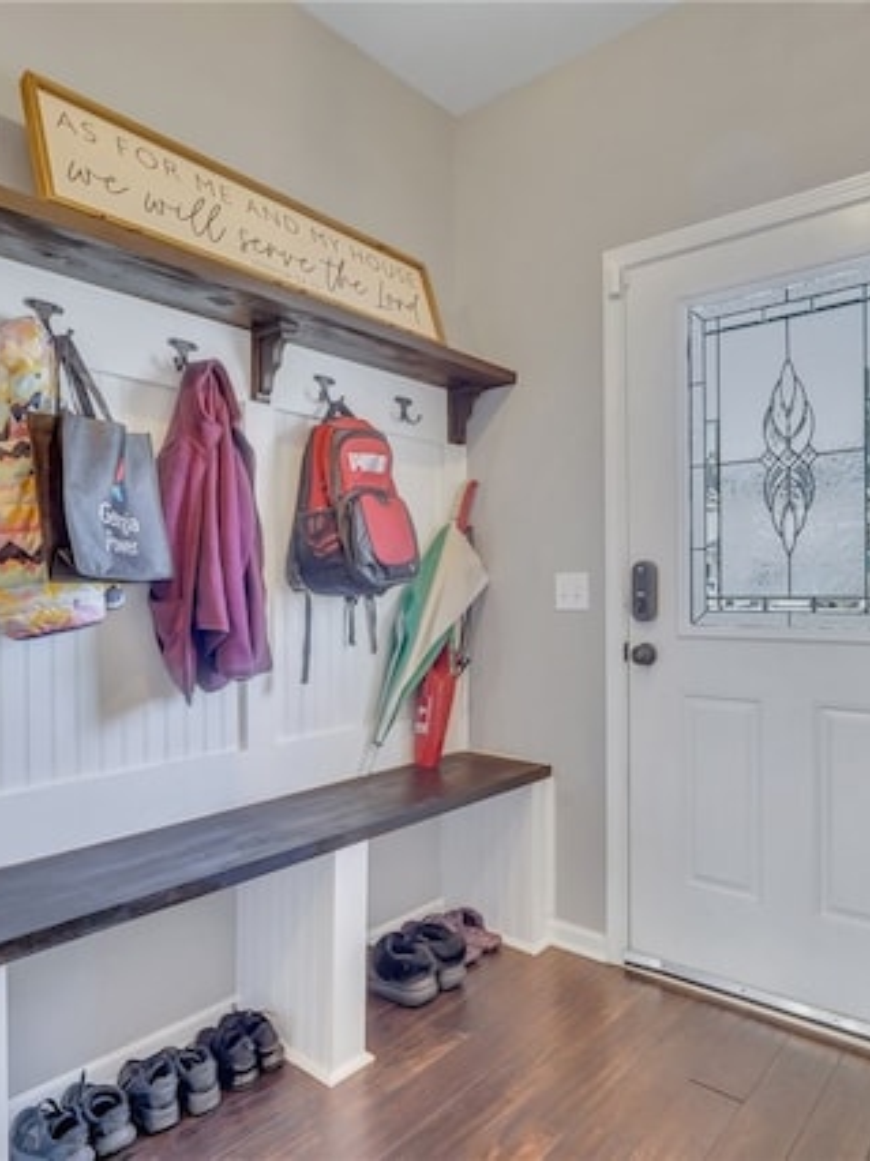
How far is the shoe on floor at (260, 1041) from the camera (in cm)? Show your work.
Edge pixels: (231, 1010), (281, 1066)
True size ≈ 17.8 cm
Size in the image = sqrt((281 - 231)^2 + (1066 - 1010)^2) = 75 px
Focal length ≈ 770 px
Depth = focal length * true size / size in the image = 770 * 17.8 / 75 = 182.7 cm
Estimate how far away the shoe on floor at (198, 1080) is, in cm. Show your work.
Edge pixels: (185, 1045), (200, 1116)
True size ≈ 15.7 cm
Size in the image = sqrt((200 - 185)^2 + (1116 - 1045)^2) = 73 px
Depth = focal length * true size / size in the image = 770 * 15.7 / 73 = 165.6 cm
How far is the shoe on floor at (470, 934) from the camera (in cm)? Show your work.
Edge pixels: (456, 907), (488, 956)
True size ≈ 18.3 cm
Size in the image = sqrt((488 - 456)^2 + (956 - 907)^2) = 59 px
Depth = focal length * true size / size in the image = 770 * 18.3 / 59 = 238.8 cm
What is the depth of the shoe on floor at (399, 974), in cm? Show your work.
Edge pixels: (404, 933), (404, 1007)
True size ≈ 20.2 cm
Size in the image = 1007 - 933 = 74 px
Depth = focal length * true size / size in the image = 770 * 20.2 / 74 = 210.2 cm
